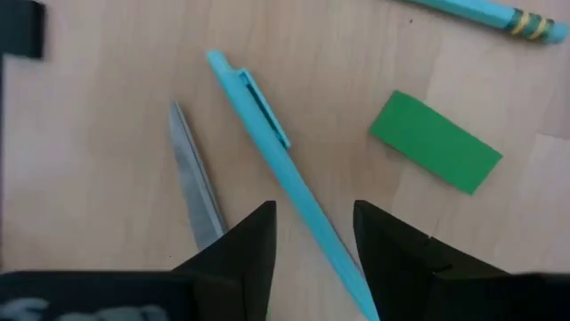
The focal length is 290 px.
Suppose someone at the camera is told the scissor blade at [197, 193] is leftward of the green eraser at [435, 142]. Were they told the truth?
Yes.
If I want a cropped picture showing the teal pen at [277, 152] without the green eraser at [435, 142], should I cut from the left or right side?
Right.
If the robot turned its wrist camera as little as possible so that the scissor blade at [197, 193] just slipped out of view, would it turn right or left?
Right.
